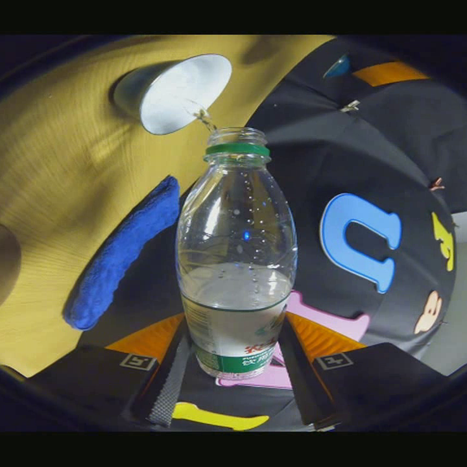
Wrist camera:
[request] The bottle — how wide is it in reality? Report lengths in inches.
[reply] 2.5 inches
[request] Tell me the distance between the camera and the bottle. Report lengths in inches.
[reply] 3.5 inches
